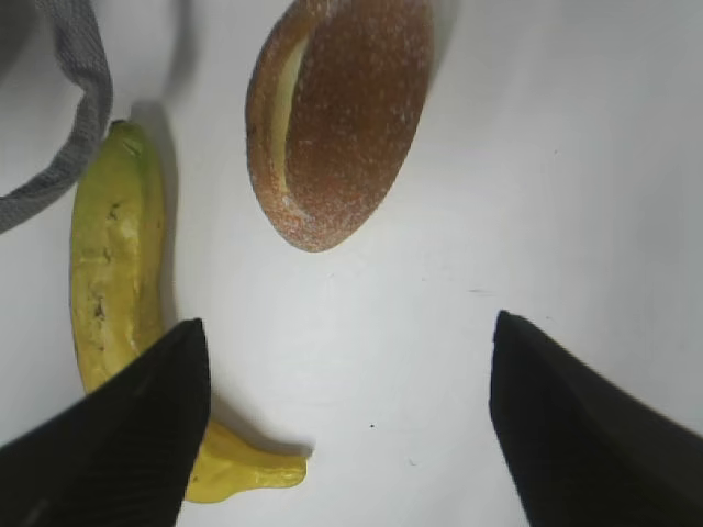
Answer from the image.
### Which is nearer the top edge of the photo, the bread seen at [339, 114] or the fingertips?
the bread seen at [339, 114]

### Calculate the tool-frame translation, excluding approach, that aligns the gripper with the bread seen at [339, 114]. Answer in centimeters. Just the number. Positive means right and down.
(-0.1, -3.4)

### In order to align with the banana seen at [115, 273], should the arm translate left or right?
left

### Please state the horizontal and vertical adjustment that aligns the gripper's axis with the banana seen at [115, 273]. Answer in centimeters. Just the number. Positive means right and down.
(-10.7, 4.5)

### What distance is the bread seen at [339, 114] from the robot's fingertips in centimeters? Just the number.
10.7

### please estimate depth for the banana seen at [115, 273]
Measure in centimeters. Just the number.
25.4

